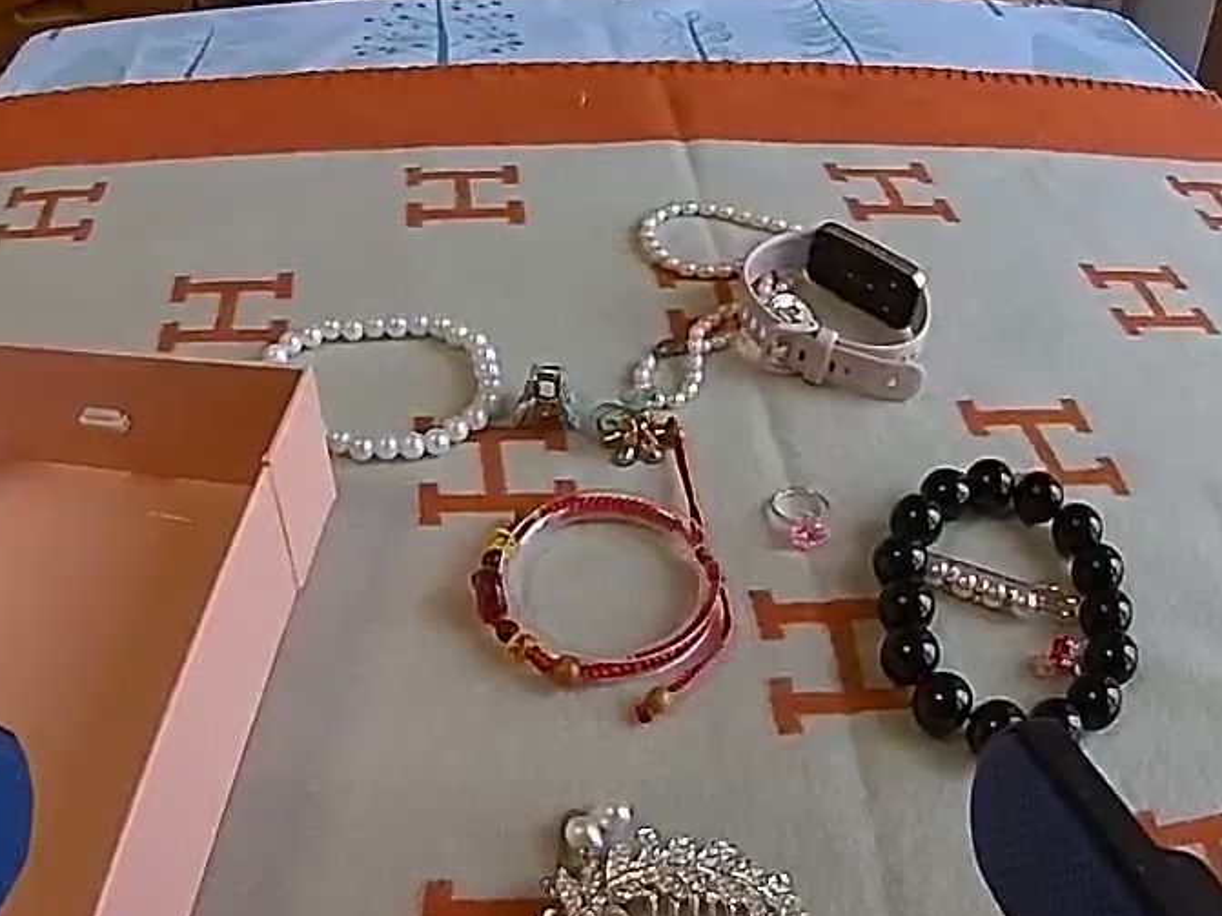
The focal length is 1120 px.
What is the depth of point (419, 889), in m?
0.23
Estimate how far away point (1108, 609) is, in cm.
26.5
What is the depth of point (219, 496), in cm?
31.8
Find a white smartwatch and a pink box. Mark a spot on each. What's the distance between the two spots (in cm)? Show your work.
White smartwatch: pixel (835, 257), depth ≈ 37.3 cm
Pink box: pixel (55, 545), depth ≈ 30.6 cm
Gap in the image plane ≈ 26.1 cm
Depth gap = 37.3 - 30.6 = 6.7 cm
Straight-line distance = sqrt(gap in the image plane^2 + depth gap^2) = sqrt(26.1^2 + 6.7^2) = 26.9 cm
